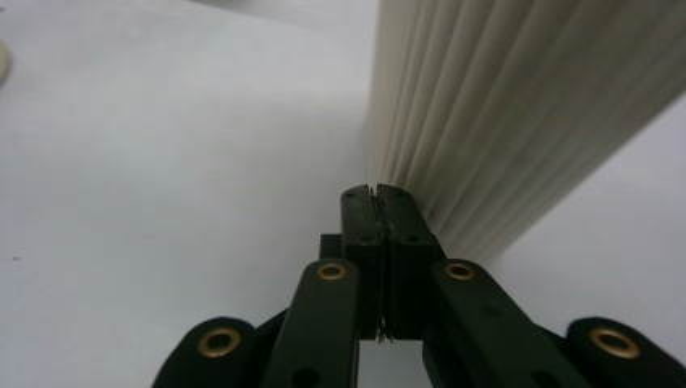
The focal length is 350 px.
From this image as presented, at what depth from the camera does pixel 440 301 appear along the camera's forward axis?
0.215ft

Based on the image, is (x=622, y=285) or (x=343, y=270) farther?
(x=622, y=285)

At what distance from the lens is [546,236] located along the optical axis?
14.2 cm

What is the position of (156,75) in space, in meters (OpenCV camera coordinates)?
(-0.098, -0.062, 0.184)

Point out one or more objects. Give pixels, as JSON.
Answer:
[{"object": "cream bottle", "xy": [502, 113]}]

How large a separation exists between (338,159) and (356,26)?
0.10 m

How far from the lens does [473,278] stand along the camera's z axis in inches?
2.67

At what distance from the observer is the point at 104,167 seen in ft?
0.51

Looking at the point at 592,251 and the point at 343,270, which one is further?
the point at 592,251

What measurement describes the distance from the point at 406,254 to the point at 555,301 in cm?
8.8

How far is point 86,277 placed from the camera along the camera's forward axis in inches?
5.16

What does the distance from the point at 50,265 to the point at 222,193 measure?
0.07 metres

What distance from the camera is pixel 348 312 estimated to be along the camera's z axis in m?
0.06

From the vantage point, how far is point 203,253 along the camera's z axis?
0.14 metres

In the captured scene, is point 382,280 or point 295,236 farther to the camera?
point 295,236

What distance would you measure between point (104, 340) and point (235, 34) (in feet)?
0.54

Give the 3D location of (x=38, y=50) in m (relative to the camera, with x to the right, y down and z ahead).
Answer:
(-0.167, -0.079, 0.192)

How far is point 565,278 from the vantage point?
0.439 feet
